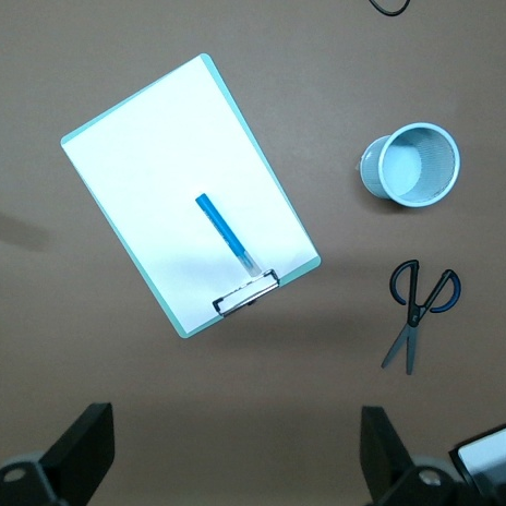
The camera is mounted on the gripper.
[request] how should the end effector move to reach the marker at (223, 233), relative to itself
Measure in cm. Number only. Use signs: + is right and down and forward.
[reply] (-4.5, -5.3, 39.8)
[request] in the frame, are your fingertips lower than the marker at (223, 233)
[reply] yes
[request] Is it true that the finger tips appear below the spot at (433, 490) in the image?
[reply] no
